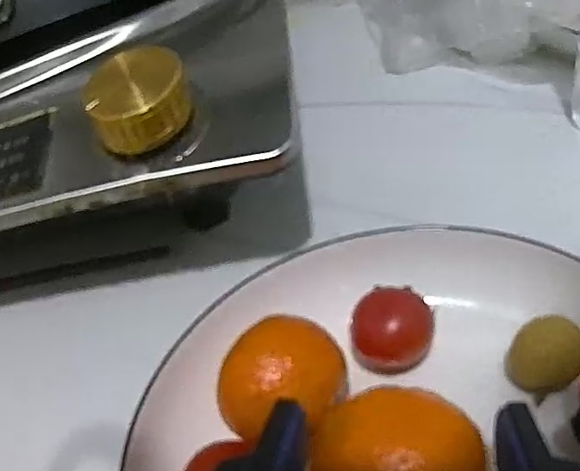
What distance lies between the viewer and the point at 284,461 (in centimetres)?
9.6

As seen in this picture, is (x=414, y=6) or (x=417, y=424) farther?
(x=414, y=6)

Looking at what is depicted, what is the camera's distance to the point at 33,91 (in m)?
0.231

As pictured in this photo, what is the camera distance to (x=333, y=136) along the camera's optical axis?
0.309 m

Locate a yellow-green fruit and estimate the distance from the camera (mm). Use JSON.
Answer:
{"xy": [544, 351], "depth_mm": 145}

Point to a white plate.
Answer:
(206, 374)

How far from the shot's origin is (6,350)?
0.218 meters

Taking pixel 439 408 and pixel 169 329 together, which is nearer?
pixel 439 408

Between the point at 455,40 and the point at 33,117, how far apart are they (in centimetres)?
29.2

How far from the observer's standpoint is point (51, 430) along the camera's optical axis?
7.18 inches

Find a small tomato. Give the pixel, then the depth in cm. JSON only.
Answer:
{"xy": [390, 327], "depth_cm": 16.0}

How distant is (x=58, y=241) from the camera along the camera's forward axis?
244 millimetres

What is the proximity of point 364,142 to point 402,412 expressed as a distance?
0.212 meters

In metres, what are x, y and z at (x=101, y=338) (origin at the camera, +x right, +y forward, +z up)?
(-0.082, 0.215, -0.042)

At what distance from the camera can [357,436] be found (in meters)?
0.109

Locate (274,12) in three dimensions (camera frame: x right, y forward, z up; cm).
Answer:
(-1.2, 26.3, 11.8)

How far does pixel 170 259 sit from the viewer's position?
246mm

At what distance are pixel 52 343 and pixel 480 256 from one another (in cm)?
18.4

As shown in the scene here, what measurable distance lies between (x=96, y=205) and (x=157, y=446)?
9.2 cm

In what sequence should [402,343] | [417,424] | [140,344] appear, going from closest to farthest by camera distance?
1. [417,424]
2. [402,343]
3. [140,344]
